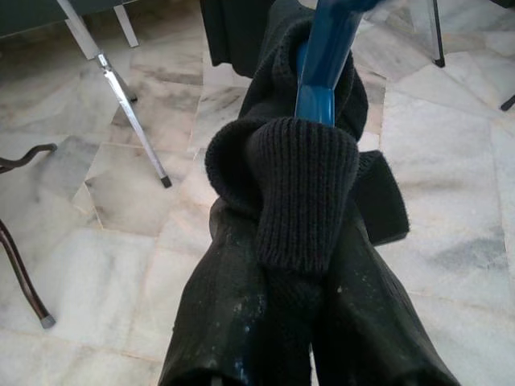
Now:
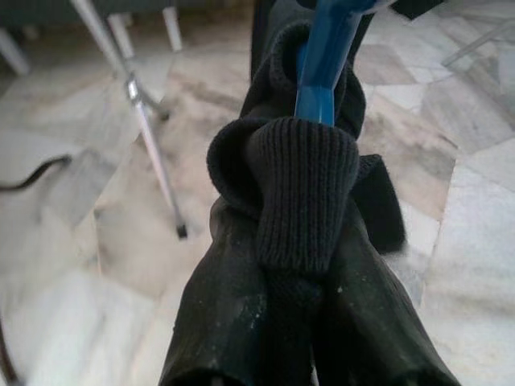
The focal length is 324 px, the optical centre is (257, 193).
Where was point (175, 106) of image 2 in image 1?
[140, 90]
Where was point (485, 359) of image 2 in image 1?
[428, 223]
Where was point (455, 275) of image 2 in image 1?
[397, 169]
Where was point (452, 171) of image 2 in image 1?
[384, 96]
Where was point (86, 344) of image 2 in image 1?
[101, 281]
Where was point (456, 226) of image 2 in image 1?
[393, 135]
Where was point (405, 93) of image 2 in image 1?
hidden
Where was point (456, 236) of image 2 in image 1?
[394, 142]
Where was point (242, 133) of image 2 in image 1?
on the gripper
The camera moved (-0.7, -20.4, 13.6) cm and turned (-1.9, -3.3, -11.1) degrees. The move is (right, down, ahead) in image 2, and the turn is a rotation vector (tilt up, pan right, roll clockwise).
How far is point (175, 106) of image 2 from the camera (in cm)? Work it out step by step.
Match in image 1: (140, 90)
Lens distortion: small
With the camera's turn undone = (140, 90) rotated by (1.9, 3.3, 11.1) degrees = (182, 61)
Shift in y = 61 - 106 = -45 px
Pixels from centre = 61 - 193 = -132 px
Depth = (focal length * move down - pixels from centre * move ahead) / shift = (324 * (-20.4) - (-132) * 13.6) / (-45) = (-6609.6 - (-1795.2)) / (-45) = -4814.4 / (-45) = 107.0 cm
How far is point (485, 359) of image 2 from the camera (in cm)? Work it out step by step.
Match in image 1: (428, 223)
Lens distortion: small
With the camera's turn undone = (428, 223) rotated by (1.9, 3.3, 11.1) degrees = (443, 248)
Shift in y = 248 - 359 = -111 px
Pixels from centre = 248 - 193 = 55 px
Depth = (focal length * move down - pixels from centre * move ahead) / shift = (324 * (-20.4) - 55 * 13.6) / (-111) = (-6609.6 - 748) / (-111) = -7357.6 / (-111) = 66.3 cm
